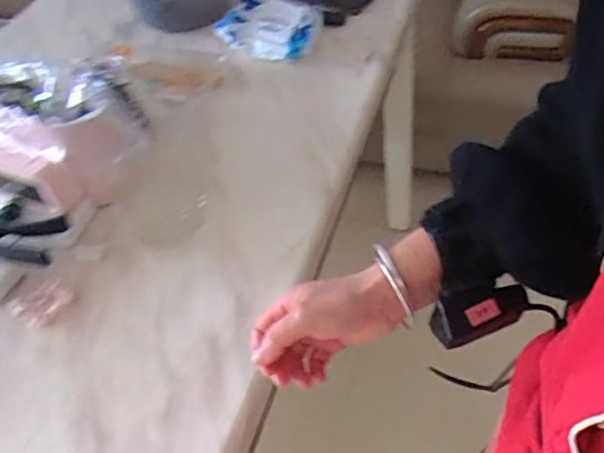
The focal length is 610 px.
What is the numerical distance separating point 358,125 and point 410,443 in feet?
2.479

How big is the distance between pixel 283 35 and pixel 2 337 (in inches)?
25.94

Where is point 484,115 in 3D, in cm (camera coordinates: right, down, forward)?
(57.8, -35.2, 189.9)

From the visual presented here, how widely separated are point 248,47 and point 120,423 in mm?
693

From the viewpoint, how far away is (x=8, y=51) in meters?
1.176

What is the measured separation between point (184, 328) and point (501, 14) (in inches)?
51.06

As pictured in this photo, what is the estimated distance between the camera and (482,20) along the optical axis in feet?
5.161

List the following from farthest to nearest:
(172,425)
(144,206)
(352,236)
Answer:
(352,236)
(144,206)
(172,425)

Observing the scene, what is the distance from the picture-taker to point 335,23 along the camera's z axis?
1.131 metres

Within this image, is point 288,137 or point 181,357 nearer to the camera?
point 181,357

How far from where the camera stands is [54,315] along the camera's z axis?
0.736 meters

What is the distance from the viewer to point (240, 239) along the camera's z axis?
78.2 cm

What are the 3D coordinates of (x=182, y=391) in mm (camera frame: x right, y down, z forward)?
(-126, 174, 651)

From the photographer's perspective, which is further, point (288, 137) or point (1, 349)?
point (288, 137)

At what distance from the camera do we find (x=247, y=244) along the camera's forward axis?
2.557ft

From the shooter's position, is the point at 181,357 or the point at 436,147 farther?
the point at 436,147

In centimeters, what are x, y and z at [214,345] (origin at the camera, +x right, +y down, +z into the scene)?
(-9.9, 13.4, 69.3)

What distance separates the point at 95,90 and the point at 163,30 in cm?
41.4

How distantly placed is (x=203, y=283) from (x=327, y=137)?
1.026 feet

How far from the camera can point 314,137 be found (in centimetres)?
92.2

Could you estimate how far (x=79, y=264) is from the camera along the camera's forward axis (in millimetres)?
786

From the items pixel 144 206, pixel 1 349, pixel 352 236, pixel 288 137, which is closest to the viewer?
pixel 1 349

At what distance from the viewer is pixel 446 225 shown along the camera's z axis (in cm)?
44.4
